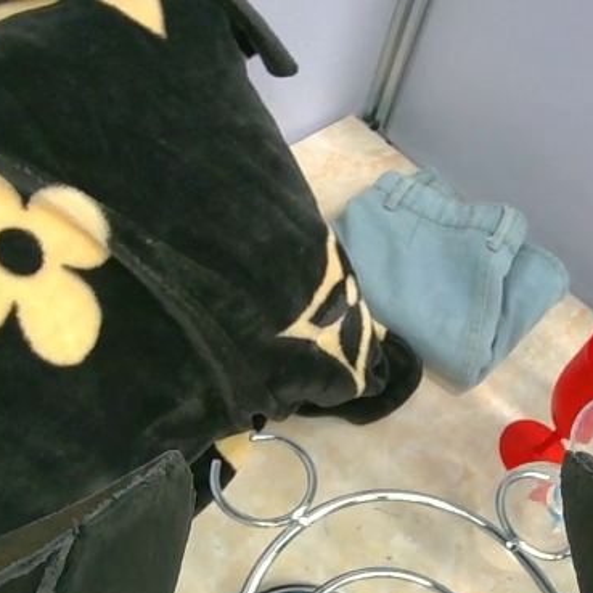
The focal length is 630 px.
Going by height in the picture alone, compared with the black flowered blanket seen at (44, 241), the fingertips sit lower.
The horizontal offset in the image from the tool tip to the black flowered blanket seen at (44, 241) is 169 millimeters left.
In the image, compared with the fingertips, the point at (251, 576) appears lower.
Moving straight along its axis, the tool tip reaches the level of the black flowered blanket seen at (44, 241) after 176 millimeters.
